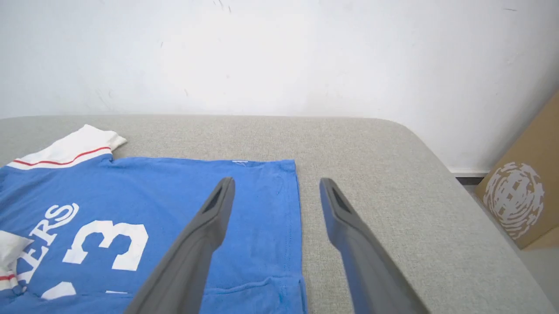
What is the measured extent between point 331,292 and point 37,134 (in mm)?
636

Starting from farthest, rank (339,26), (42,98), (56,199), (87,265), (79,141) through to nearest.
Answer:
(42,98) > (339,26) > (79,141) > (56,199) > (87,265)

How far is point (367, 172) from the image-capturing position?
341 millimetres

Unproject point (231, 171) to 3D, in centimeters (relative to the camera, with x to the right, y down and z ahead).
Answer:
(-7.1, 2.3, 32.5)

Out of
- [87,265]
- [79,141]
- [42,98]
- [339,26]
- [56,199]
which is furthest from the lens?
[42,98]

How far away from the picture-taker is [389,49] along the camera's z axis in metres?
0.530

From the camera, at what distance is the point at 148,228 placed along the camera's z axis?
0.252 metres

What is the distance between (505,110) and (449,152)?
196 mm

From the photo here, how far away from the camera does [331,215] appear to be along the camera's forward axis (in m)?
0.084

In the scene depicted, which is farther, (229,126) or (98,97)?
(98,97)

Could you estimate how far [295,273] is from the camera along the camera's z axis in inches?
8.82

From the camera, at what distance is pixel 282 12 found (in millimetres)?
479

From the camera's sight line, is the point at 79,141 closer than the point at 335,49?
Yes

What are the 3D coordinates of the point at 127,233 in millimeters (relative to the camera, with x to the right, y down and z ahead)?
(-175, 91, 246)

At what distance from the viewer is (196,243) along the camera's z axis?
7.2cm

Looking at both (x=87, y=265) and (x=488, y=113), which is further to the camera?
(x=488, y=113)

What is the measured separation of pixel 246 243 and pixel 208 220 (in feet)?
0.595

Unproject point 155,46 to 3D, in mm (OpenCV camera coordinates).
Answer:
(-305, -272, 526)

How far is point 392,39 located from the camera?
514mm

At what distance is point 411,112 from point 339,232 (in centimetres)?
69.5

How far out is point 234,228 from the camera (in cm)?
25.7

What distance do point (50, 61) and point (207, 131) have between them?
20.68 inches

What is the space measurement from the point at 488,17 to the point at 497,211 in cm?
58.2
